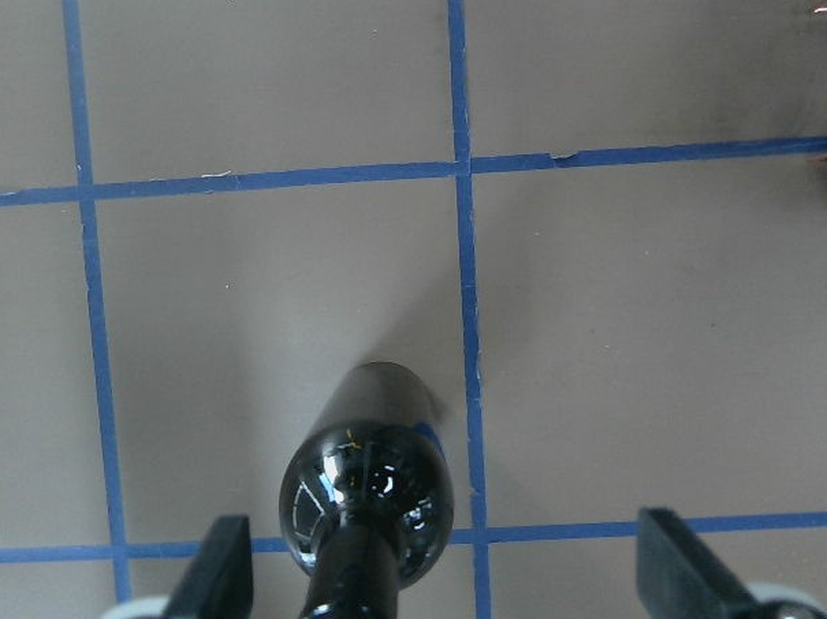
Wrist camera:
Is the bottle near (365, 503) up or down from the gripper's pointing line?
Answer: Down.
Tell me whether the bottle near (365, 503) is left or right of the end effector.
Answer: Left.
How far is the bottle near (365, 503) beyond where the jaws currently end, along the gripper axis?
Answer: 7 centimetres.
